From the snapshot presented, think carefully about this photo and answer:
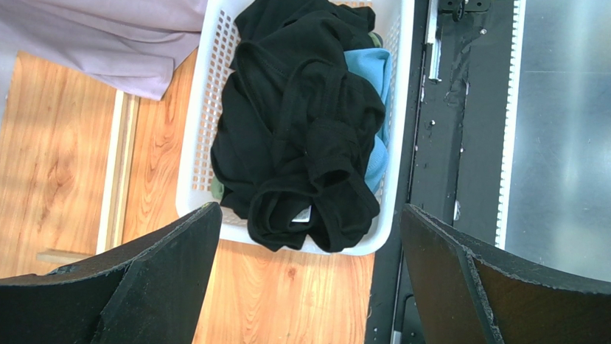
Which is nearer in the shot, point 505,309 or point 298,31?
point 505,309

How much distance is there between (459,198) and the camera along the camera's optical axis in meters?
0.43

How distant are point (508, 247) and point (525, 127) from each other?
0.542 feet

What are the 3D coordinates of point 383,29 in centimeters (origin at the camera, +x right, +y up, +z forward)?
(10.8, 19.7, 43.5)

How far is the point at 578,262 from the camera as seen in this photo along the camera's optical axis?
0.40 metres

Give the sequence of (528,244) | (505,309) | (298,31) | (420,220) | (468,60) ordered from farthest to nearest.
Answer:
(468,60)
(528,244)
(298,31)
(420,220)
(505,309)

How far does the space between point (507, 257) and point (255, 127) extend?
276 mm

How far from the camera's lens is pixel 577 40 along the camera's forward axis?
1.396 feet

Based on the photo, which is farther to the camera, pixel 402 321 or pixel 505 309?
pixel 402 321

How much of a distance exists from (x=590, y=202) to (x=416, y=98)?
26.3cm

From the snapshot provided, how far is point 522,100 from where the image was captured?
1.411 ft

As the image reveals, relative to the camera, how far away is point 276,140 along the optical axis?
32.0 cm

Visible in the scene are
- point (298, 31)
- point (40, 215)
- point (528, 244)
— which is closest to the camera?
point (298, 31)

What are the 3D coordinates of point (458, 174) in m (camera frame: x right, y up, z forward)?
(0.212, -0.003, 0.437)

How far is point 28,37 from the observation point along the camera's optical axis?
1.324 feet

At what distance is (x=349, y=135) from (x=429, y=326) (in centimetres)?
20.3

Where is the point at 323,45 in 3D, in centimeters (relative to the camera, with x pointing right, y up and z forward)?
(1.8, 12.6, 31.5)

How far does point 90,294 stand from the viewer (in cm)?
6.2

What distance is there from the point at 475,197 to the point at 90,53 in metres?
0.58

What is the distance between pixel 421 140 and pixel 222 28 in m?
0.32

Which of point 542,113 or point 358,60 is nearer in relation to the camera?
point 358,60

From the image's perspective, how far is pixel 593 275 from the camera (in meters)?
0.39

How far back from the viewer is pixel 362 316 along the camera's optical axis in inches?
17.49
